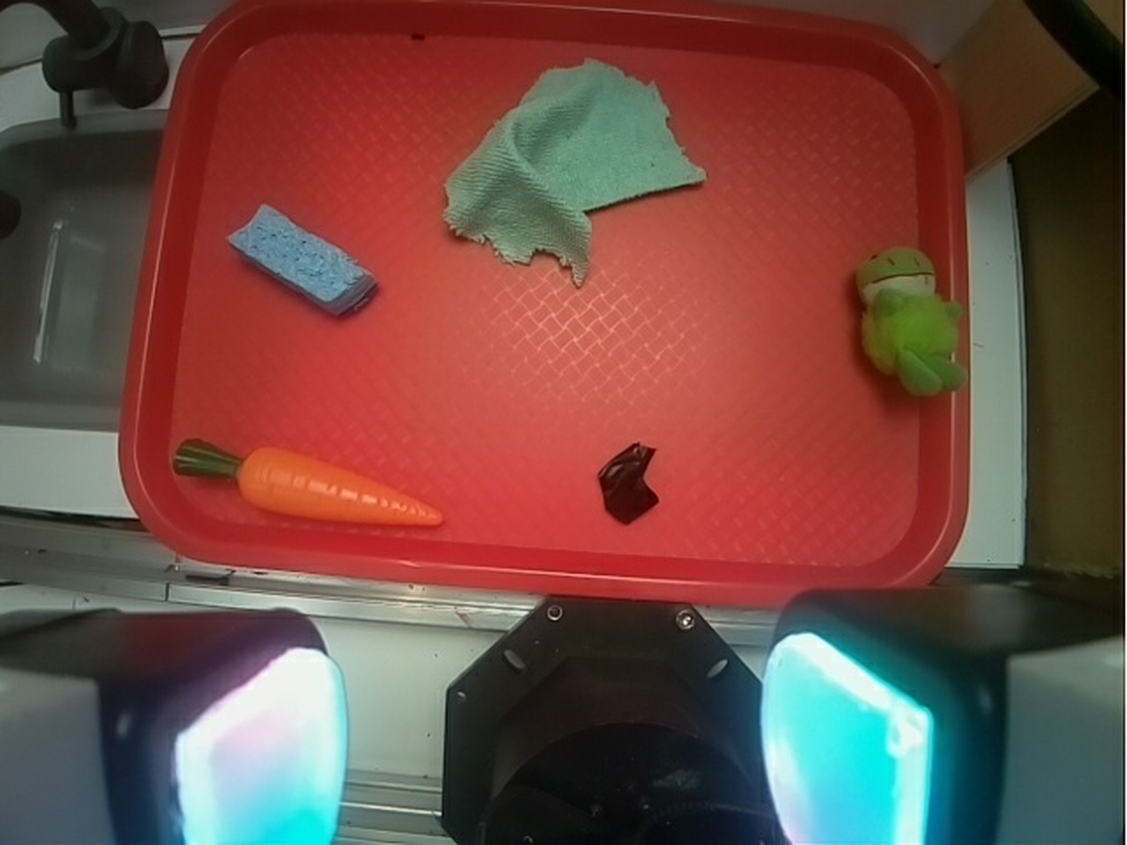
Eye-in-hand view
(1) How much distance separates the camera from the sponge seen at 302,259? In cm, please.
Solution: The sponge seen at 302,259 sits about 26.9 centimeters away.
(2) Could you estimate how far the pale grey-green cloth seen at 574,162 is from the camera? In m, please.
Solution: Roughly 0.288 meters from the viewpoint.
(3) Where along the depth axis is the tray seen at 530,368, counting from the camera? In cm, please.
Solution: Depth: 28.5 centimeters.
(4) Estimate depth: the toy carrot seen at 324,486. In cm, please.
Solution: Close to 27.0 centimeters.
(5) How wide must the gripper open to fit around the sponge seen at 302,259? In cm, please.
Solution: Maybe 2.7 centimeters.
